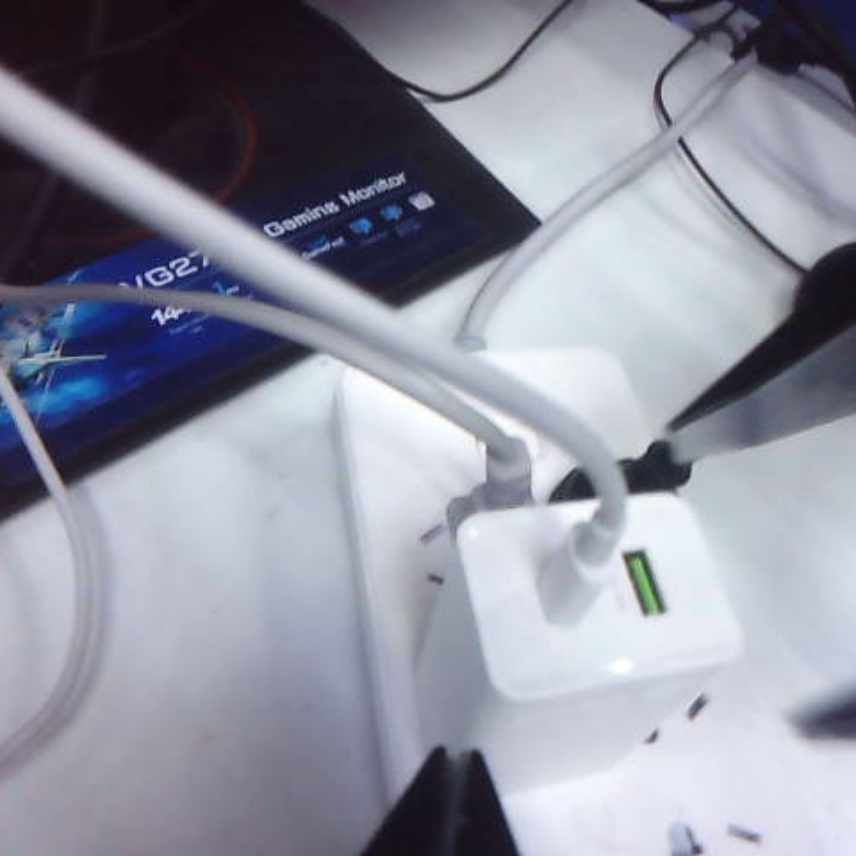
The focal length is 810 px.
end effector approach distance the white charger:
2 centimeters
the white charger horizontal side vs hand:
Right
